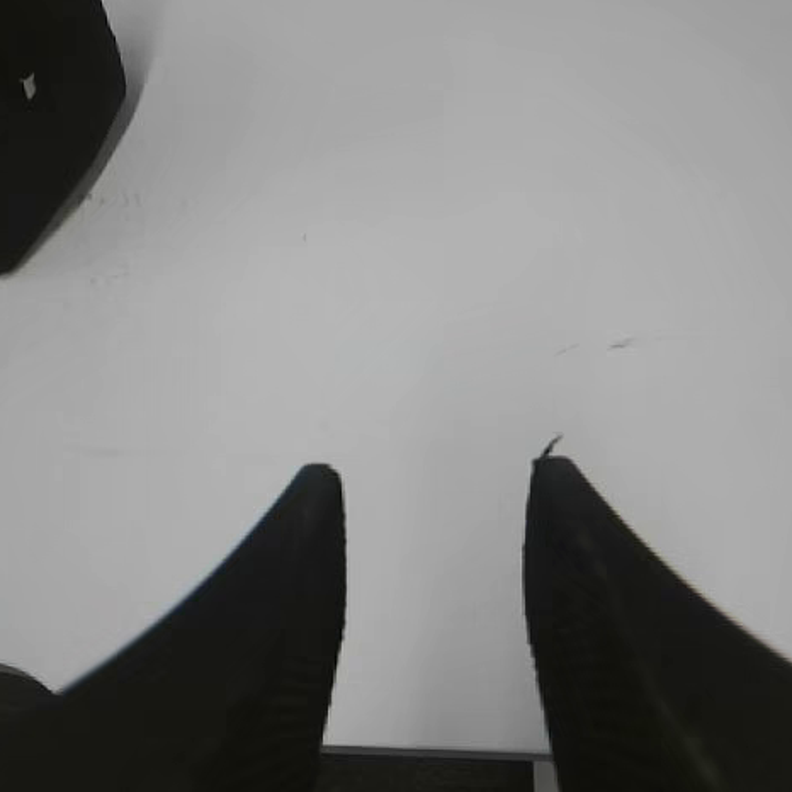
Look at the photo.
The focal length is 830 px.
What distance lies between the black bag at (2, 114) and the tips of the gripper? Give it in metres. Digits only. -> 0.319
